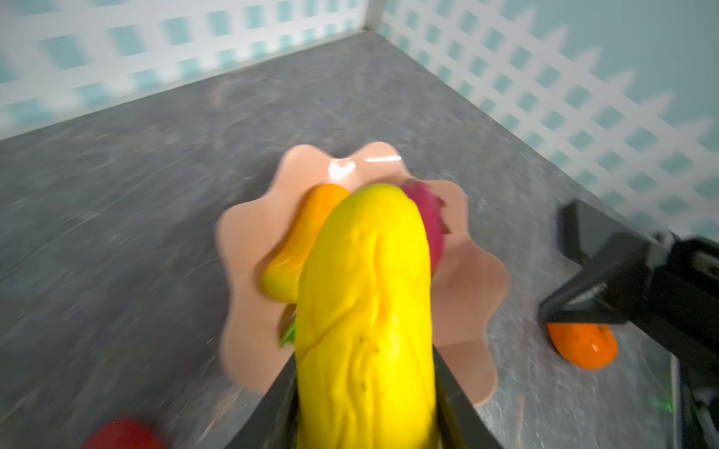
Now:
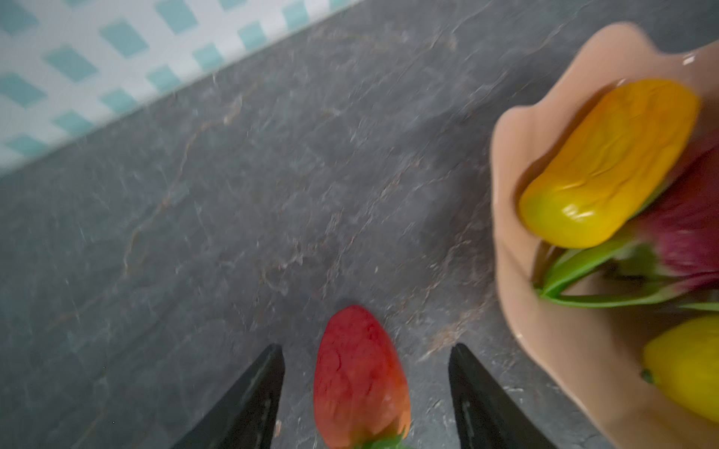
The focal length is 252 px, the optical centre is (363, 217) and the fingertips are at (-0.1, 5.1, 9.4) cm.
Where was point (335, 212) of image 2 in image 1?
[88, 324]
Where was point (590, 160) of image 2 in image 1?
[298, 241]
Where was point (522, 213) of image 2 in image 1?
[265, 287]
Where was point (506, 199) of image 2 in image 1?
[246, 279]
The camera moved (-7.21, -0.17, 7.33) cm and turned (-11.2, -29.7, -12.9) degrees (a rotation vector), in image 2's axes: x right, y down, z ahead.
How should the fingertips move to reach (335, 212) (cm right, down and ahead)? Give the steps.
In image 1: (88, 324)
Lens distortion: small
Without the rotation = (88, 324) rotated by (11.2, 29.7, 12.9) degrees = (280, 216)
Parallax in x = 280 - 335 = -55 px
Pixels from centre = 280 - 363 = -83 px
Depth = (focal length × move right - pixels from centre × move ahead) / parallax = (252 × (-7.21) - (-83) × 7.33) / (-55) = (-1816.92 - (-608.39)) / (-55) = -1208.53 / (-55) = 22.0 cm
Right of the camera = (x - centre x) × depth / focal length = (335 - 363) × 22.0 / 252 = -2.4 cm
Down from the camera = (y - centre y) × depth / focal length = (212 - 217) × 22.0 / 252 = -0.4 cm
From the fingertips = (right, down, depth) - fingertips = (-2.4, -0.4, 22.0) - (-0.1, 5.1, 9.4) = (-2.3, -5.5, 12.6) cm
Would closing now pinch that exact spot? no
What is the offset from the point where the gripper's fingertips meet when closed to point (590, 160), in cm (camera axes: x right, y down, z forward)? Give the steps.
In image 1: (298, 241)
Lens distortion: small
Without the rotation = (298, 241) rotated by (11.2, 29.7, 12.9) degrees = (433, 191)
Parallax in x = 433 - 590 = -157 px
Pixels from centre = 433 - 363 = 70 px
Depth = (focal length × move right - pixels from centre × move ahead) / parallax = (252 × (-7.21) - 70 × 7.33) / (-157) = (-1816.92 - 513.1) / (-157) = -2330.02 / (-157) = 14.8 cm
Right of the camera ≈ 13.4 cm
Down from the camera ≈ -3.2 cm
From the fingertips = (right, down, depth) - fingertips = (13.4, -3.2, 14.8) - (-0.1, 5.1, 9.4) = (13.5, -8.3, 5.4) cm
Would closing now pinch that exact spot? no
